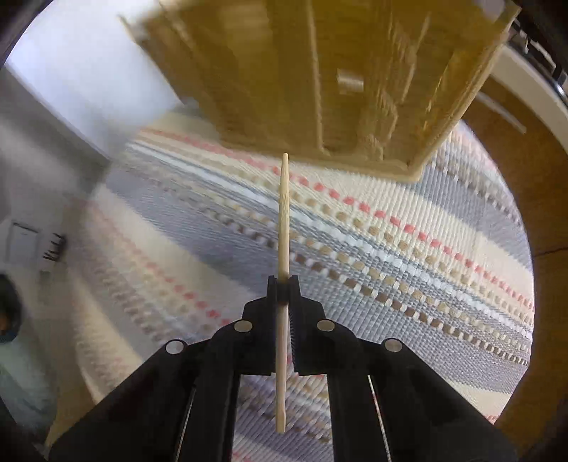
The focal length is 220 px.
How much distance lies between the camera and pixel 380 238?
0.15m

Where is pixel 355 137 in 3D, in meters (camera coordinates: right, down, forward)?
(0.046, -0.060, 0.126)

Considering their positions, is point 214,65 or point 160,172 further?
point 160,172

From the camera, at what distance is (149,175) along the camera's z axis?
0.20 m

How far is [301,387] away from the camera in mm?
130

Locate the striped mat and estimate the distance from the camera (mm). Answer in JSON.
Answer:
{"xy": [408, 249], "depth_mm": 141}

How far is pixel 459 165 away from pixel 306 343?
20.1cm

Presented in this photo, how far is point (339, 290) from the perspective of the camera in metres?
0.14

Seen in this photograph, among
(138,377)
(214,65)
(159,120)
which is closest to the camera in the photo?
(138,377)

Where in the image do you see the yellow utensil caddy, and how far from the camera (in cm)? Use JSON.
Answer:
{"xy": [320, 71], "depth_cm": 8.3}

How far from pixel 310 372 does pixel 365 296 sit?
0.09m

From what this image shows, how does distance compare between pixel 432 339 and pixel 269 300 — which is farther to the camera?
pixel 432 339

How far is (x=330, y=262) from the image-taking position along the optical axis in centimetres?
14.9

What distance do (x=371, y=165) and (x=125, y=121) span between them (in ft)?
1.78

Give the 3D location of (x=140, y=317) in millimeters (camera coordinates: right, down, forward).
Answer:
(-135, 81, 163)

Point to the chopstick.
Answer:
(284, 227)

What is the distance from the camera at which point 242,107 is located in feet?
0.42

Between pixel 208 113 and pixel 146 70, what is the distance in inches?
17.82

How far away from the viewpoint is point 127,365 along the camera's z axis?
0.15 metres

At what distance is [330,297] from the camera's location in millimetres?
144
